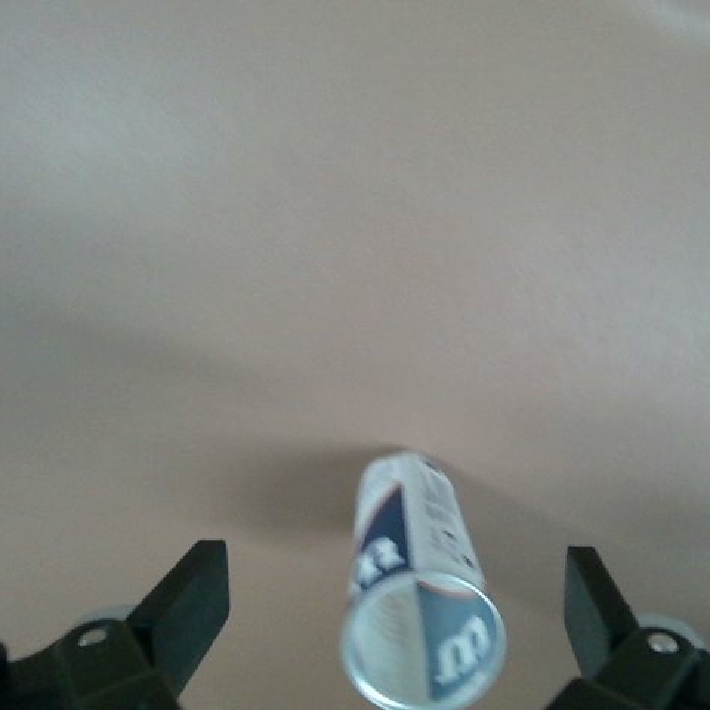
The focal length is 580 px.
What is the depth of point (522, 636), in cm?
50.7
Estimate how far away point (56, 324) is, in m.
0.430
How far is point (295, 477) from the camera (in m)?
0.465
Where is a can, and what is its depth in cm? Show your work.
Position in the image: (423, 644)
Endpoints: (351, 580), (484, 580)
Apparent size = 484 - 351 = 133 px
Real size: about 6.9 cm
Depth = focal length * real size / apparent size = 580 * 6.9 / 133 = 30.1 cm
